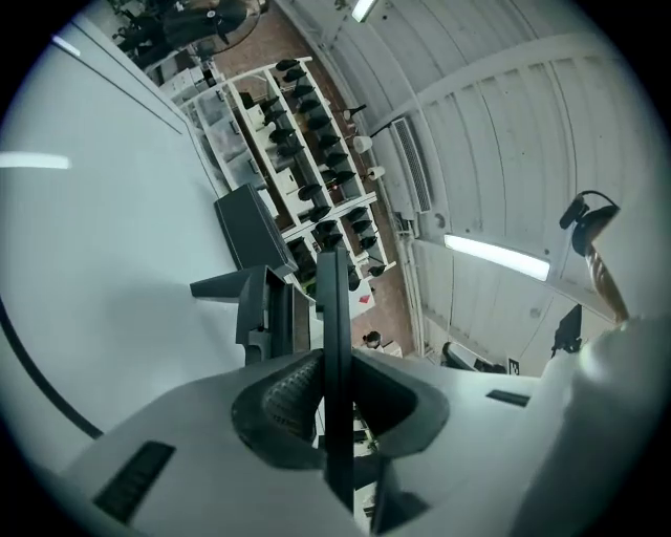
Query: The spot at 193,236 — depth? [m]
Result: 0.17
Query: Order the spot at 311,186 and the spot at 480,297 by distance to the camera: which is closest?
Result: spot at 311,186
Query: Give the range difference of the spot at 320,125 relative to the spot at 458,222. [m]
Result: -0.43
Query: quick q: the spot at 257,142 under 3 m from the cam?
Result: yes
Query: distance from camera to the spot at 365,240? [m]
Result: 1.96
